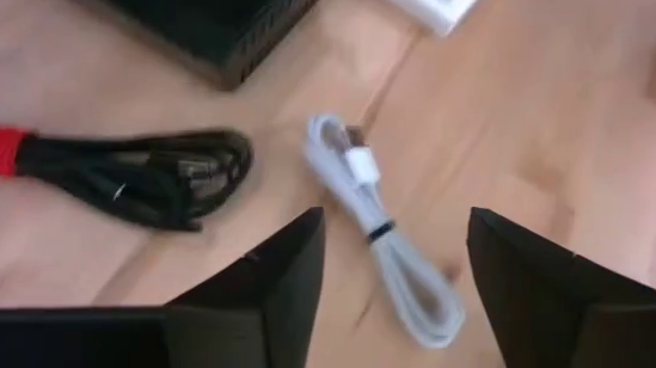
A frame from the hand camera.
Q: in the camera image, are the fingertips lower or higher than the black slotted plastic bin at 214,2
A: Lower
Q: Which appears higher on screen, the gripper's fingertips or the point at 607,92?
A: The point at 607,92
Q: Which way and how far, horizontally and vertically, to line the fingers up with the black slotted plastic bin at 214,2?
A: Left 4 in, up 2 in
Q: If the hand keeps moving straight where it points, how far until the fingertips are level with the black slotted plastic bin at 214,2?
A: 6 in
